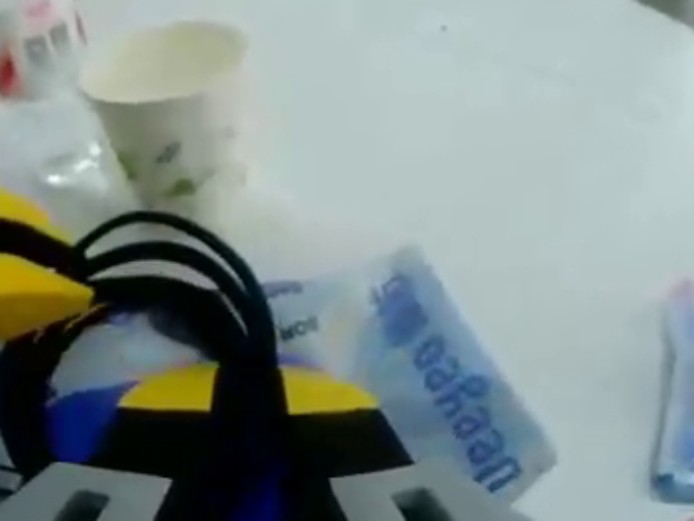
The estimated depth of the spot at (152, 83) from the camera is 131 millimeters.
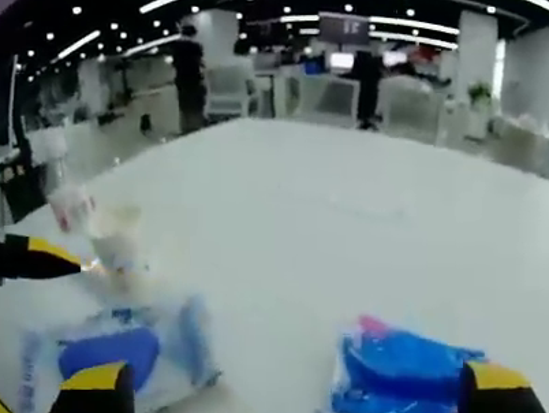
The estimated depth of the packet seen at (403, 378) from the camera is 170 millimeters.
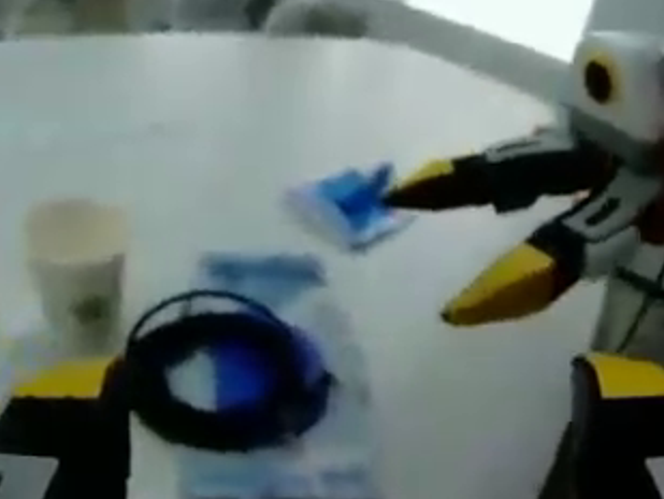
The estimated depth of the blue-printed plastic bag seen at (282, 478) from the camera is 219 millimeters.
